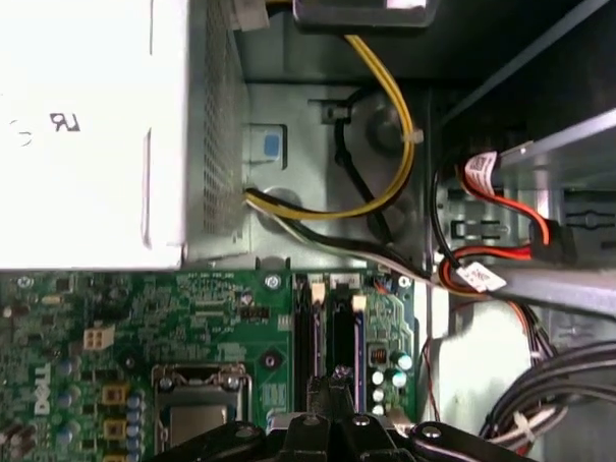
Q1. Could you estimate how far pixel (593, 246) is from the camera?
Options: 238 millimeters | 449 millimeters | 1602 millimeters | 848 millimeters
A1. 238 millimeters

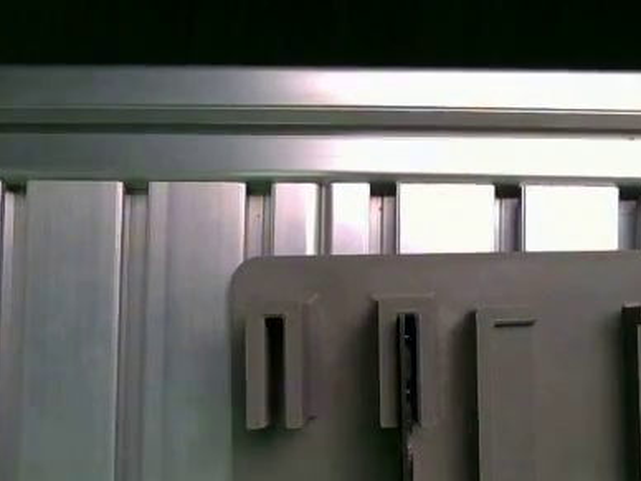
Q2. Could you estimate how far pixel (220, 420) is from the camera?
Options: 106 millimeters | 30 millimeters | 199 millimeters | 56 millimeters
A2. 199 millimeters

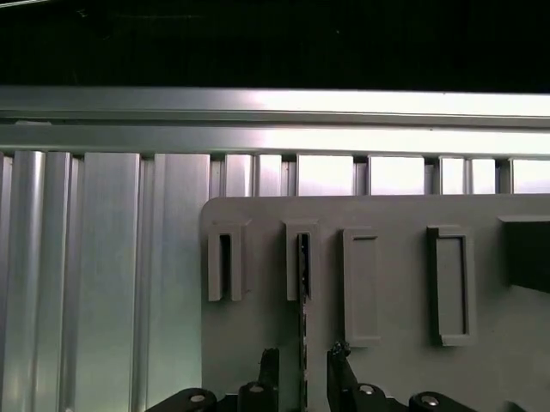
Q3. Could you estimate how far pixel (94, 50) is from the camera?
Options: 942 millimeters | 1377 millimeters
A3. 942 millimeters

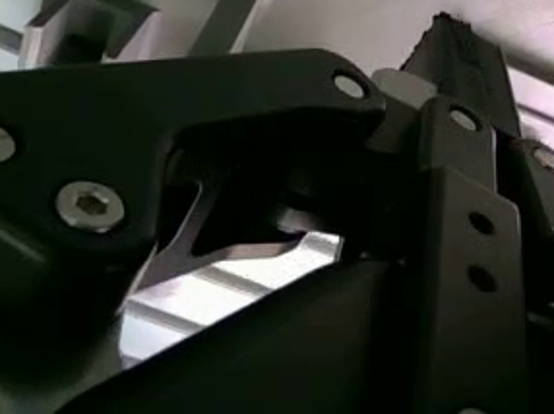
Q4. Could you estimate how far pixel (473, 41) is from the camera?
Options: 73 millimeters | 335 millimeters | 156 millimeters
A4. 156 millimeters

